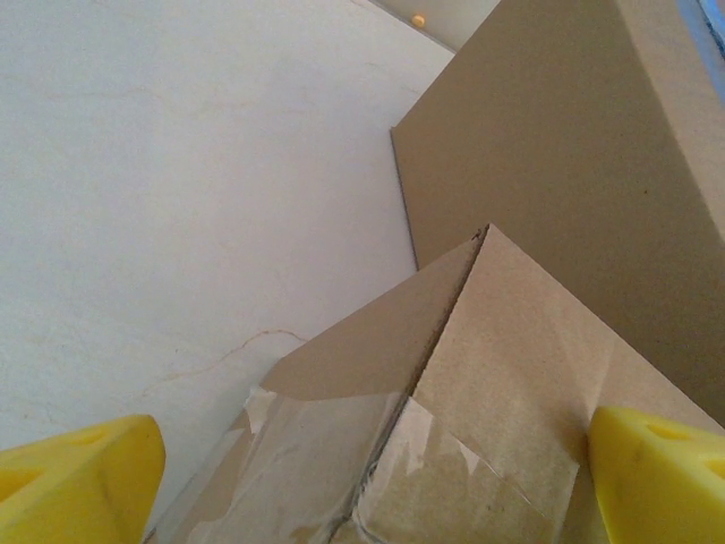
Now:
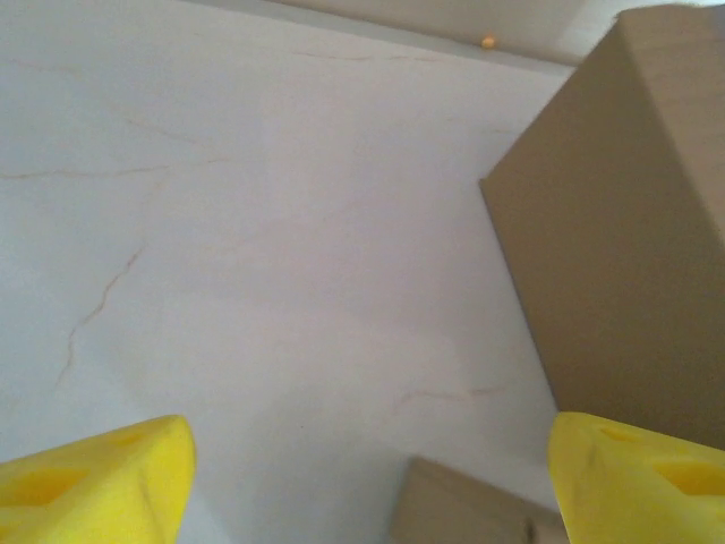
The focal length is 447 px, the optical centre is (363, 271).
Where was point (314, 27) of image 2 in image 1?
out of view
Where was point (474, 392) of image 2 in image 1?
hidden
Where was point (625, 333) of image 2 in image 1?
[573, 245]
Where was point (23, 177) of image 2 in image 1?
out of view
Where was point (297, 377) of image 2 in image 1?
[132, 259]
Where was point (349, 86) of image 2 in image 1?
out of view
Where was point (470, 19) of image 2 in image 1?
out of view
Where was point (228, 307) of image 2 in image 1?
[52, 143]
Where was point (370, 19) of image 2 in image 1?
out of view
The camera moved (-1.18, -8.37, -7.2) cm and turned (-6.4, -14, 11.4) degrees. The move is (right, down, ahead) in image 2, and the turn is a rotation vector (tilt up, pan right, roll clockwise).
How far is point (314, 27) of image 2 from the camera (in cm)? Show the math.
Same point in image 1: out of view, so can't triangulate
Depth ≈ 37.9 cm
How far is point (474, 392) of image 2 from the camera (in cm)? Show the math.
Same point in image 1: hidden, so can't triangulate
Depth ≈ 30.8 cm
